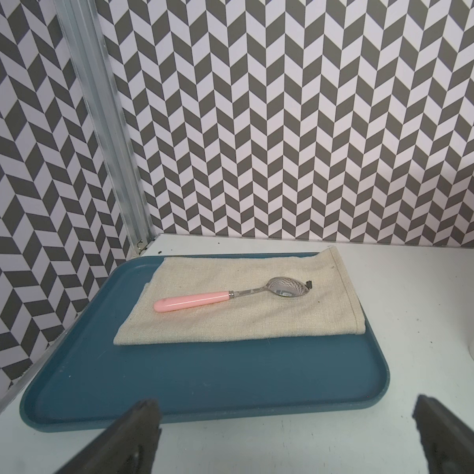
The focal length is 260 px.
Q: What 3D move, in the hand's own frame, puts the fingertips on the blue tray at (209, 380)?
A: Left 5.9 cm, down 12.2 cm, forward 10.6 cm.
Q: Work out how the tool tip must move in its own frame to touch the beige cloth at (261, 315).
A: Left 1.3 cm, down 10.4 cm, forward 17.2 cm.
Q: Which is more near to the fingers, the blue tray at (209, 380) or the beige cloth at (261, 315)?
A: The blue tray.
